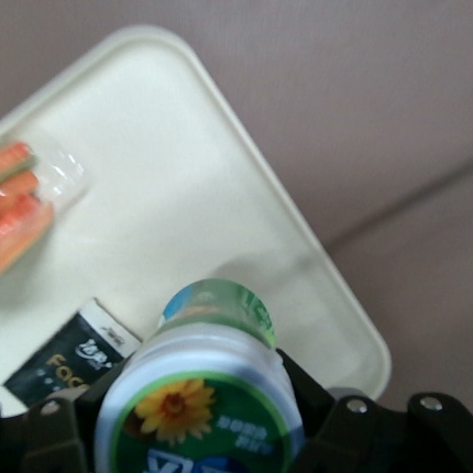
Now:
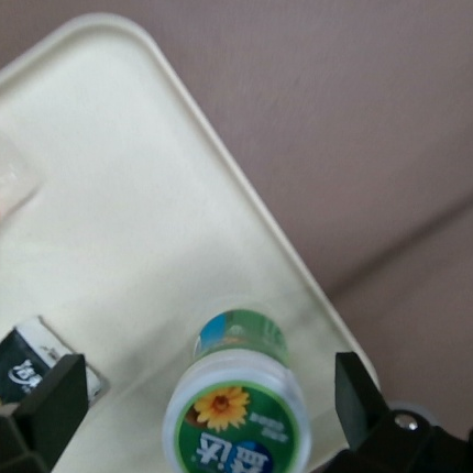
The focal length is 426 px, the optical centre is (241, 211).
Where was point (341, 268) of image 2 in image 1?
[362, 260]
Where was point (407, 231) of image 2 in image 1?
[424, 228]
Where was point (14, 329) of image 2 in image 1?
[78, 312]
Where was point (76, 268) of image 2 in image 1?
[126, 258]
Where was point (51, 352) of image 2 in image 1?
[109, 331]
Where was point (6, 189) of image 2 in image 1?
[60, 188]
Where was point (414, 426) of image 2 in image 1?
on the gripper
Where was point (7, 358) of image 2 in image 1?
[73, 337]
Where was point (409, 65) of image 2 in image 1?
[435, 74]
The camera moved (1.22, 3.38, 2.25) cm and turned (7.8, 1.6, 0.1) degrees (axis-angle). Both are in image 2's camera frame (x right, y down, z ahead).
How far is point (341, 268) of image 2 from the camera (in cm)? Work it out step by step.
Match in image 1: (362, 260)
Lens distortion: small
Corrected for the turn = (362, 260) rotated by (-7.8, -1.6, -0.1) degrees = (352, 319)
Shift in y = 319 − 268 = 51 px
Pixels from centre = 319 − 211 = 108 px
Depth = (focal length × move down − pixels from centre × move ahead) / shift = (426 × 3.38 − 108 × 2.25) / 51 = (1439.88 − 243) / 51 = 1196.88 / 51 = 23.5 cm
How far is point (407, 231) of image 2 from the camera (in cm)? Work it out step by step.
Match in image 1: (424, 228)
Lens distortion: small
Corrected for the turn = (424, 228) rotated by (-7.8, -1.6, -0.1) degrees = (413, 286)
Shift in y = 286 − 231 = 55 px
Pixels from centre = 286 − 211 = 75 px
Depth = (focal length × move down − pixels from centre × move ahead) / shift = (426 × 3.38 − 75 × 2.25) / 55 = (1439.88 − 168.75) / 55 = 1271.13 / 55 = 23.1 cm
